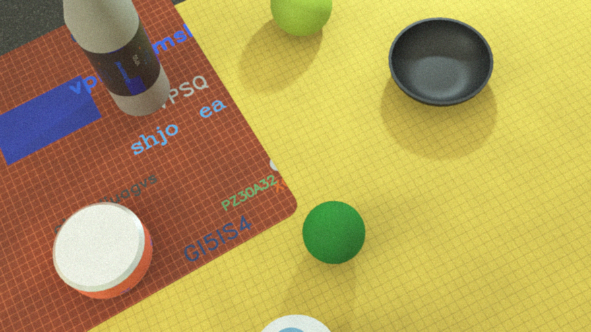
The ball at (334, 232) nearer to the lens than pixel (20, 220)?
Options: No | Yes
Answer:
Yes
Is pixel (438, 51) less than 200 centimeters from the camera?
Options: Yes | No
Answer:
Yes
Of the bowl at (440, 61) and the can at (102, 250), is the latter farther from the camera?
Options: No | Yes
Answer:
No
Can you estimate how far the can at (102, 250) is from the ball at (334, 232)?
Options: 21.0 centimeters | 44.0 centimeters
Answer:
21.0 centimeters
Can you tell how far pixel (516, 257) is from the camera?
Options: 100.8 centimeters | 60.1 centimeters
Answer:
60.1 centimeters
In this picture, how far from the camera is pixel (115, 17)?
Options: 104.8 centimeters | 56.4 centimeters | 16.4 centimeters | 30.4 centimeters
Answer:
56.4 centimeters
How far into the scene is pixel (142, 2), counting from the camera?
Options: 115.8 centimeters | 75.6 centimeters
Answer:
75.6 centimeters
